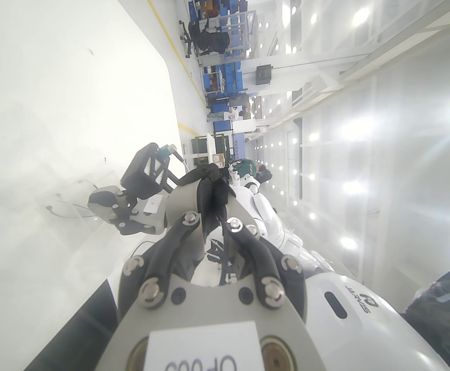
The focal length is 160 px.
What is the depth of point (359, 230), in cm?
391.9
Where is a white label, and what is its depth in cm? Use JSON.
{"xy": [230, 347], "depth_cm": 4.7}
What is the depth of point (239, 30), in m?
4.45
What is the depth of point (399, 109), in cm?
302.9
